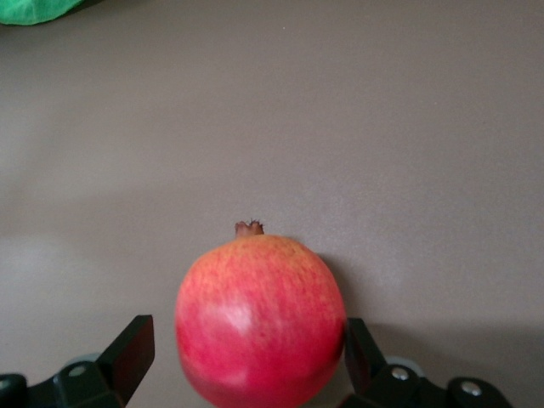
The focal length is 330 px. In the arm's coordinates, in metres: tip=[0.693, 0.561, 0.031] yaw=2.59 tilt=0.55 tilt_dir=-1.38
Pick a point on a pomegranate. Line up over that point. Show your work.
Pomegranate: at (259, 318)
Where the gripper would land: (252, 325)
Gap right in the image ≈ 0.021 m
Gap up in the image ≈ 0.006 m
Image right, in the arm's axes = (cos(yaw), sin(yaw)) = (cos(2.59), sin(2.59)) = (-0.852, 0.524)
Image up, in the arm's axes = (-sin(yaw), cos(yaw)) = (-0.524, -0.852)
Move = gap right * image right + gap up * image up = 0.021 * (-0.852, 0.524) + 0.006 * (-0.524, -0.852) = (-0.021, 0.006) m
Goal = tip + move = (0.693, 0.561) + (-0.021, 0.006) = (0.672, 0.567) m
Distance to move = sqrt((-0.021)^2 + 0.006^2) = 0.022 m
Already lined up (within 0.02 m)? 0.022 >= 0.02, so no
